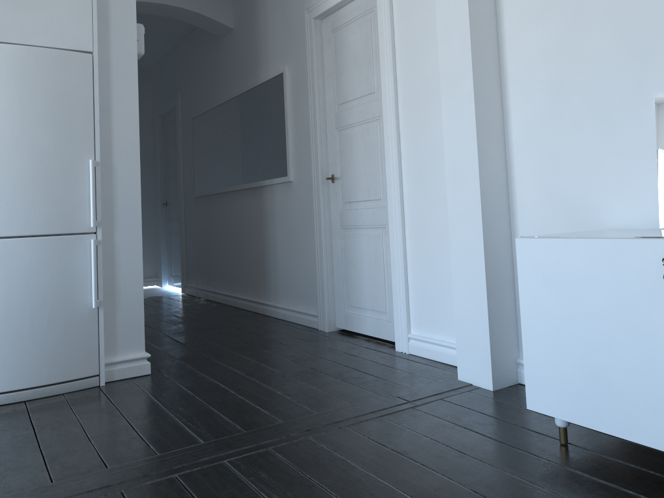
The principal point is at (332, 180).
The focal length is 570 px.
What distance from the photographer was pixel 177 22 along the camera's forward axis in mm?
6404

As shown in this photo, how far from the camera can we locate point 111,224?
320 cm

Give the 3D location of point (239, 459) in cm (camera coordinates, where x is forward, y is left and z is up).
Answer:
(202, 33, -99)

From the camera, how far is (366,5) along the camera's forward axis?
389 cm

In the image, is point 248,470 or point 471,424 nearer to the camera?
point 248,470

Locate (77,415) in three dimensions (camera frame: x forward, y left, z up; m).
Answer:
(2.58, 1.15, -1.06)

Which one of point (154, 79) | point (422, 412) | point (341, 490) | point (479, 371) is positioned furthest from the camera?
point (154, 79)

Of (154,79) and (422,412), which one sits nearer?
(422,412)

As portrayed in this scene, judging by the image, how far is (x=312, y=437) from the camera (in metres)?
2.20

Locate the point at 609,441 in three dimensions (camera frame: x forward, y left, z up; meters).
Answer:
(2.03, -0.98, -0.92)

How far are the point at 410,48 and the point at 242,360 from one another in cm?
214

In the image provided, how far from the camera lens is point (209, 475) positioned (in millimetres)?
1901

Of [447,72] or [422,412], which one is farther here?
[447,72]

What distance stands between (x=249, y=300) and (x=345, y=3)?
2.83m

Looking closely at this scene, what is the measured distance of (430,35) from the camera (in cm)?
328

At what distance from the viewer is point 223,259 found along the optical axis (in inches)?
234

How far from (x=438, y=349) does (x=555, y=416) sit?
129 centimetres

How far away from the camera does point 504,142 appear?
282 cm

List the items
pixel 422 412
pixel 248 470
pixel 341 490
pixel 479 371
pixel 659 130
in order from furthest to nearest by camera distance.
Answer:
pixel 479 371 > pixel 422 412 > pixel 659 130 > pixel 248 470 > pixel 341 490

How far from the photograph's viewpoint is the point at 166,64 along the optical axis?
7598mm

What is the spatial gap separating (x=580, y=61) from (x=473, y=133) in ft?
1.82

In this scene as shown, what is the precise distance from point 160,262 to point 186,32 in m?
3.11

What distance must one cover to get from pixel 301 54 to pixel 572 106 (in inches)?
98.7
